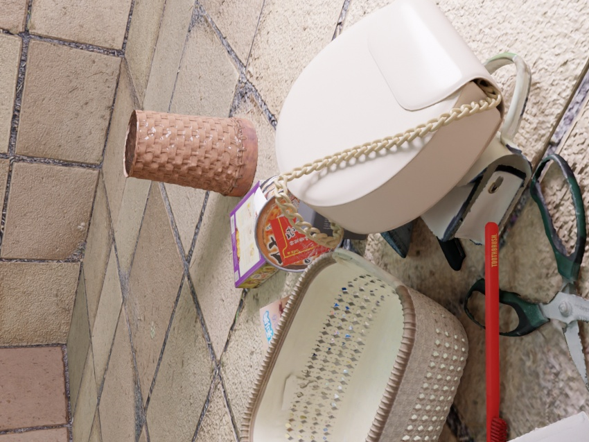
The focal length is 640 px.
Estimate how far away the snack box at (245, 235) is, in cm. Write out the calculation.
Endpoints: (249, 191), (257, 286)
True size ≈ 16.2 cm
Size in pixels = √((257 − 249)² + (286 − 191)²) = 95 px
Depth = focal length × true size ÷ size in pixels = 640 × 16.2 ÷ 95 = 109.1 cm
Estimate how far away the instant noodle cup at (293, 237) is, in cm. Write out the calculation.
Endpoints: (259, 188), (334, 249)
True size ≈ 13.5 cm
Size in pixels = √((334 − 259)² + (249 − 188)²) = 97 px
Depth = focal length × true size ÷ size in pixels = 640 × 13.5 ÷ 97 = 89.1 cm
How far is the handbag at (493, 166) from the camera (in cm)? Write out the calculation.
Endpoints: (522, 59), (445, 242)
True size ≈ 19.2 cm
Size in pixels = √((522 − 445)² + (242 − 59)²) = 199 px
Depth = focal length × true size ÷ size in pixels = 640 × 19.2 ÷ 199 = 61.7 cm
